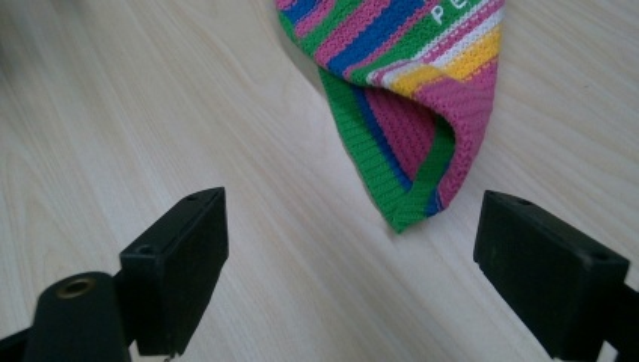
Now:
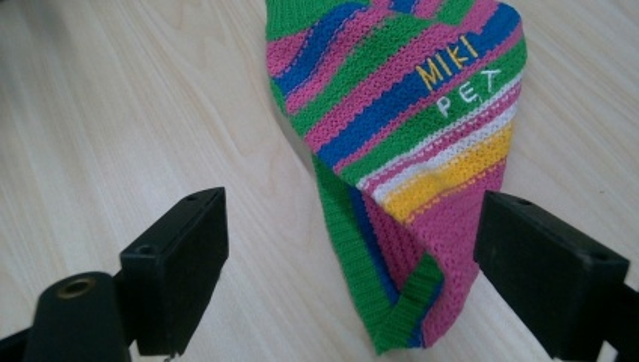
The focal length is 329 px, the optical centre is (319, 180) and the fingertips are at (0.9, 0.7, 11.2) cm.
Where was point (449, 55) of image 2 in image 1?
out of view
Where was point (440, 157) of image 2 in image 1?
[438, 62]
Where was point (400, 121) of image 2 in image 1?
[399, 35]
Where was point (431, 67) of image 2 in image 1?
out of view
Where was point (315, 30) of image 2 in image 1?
out of view
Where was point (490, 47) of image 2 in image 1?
out of view
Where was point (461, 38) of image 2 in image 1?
out of view
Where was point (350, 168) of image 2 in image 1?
[358, 70]
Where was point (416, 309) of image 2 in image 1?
[430, 185]
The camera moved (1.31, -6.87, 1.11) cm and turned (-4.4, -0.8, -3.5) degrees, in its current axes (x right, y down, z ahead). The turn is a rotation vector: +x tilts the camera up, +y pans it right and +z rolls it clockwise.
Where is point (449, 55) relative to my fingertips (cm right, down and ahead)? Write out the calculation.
In image 1: out of view, so can't triangulate
Estimated depth ~ 17.1 cm
Right of the camera ~ 6.9 cm
Down from the camera ~ -6.6 cm
From the fingertips = (right, down, depth) - fingertips = (6.9, -6.6, 17.1) - (0.9, 0.7, 11.2) = (6.0, -7.3, 5.9) cm
Between the fingers? no
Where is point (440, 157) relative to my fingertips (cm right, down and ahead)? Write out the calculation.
In image 1: (438, 62)
Lens distortion: small
With the camera's turn undone = (438, 62) rotated by (4.4, 0.8, 3.5) degrees = (455, 40)
Parallax in y = 40 - 157 = -117 px
Pixels from centre = 40 - 180 = -140 px
Depth = (focal length * move down - pixels from centre * move ahead) / parallax = (329 * (-6.87) - (-140) * 1.11) / (-117) = (-2260.23 - (-155.4)) / (-117) = -2104.83 / (-117) = 18.0 cm
Right of the camera = (x - centre x) * depth / focal length = (440 - 319) * 18.0 / 329 = 6.6 cm
Down from the camera = (y - centre y) * depth / focal length = (157 - 180) * 18.0 / 329 = -1.3 cm
From the fingertips = (right, down, depth) - fingertips = (6.6, -1.3, 18.0) - (0.9, 0.7, 11.2) = (5.7, -2.0, 6.8) cm
Between the fingers? no
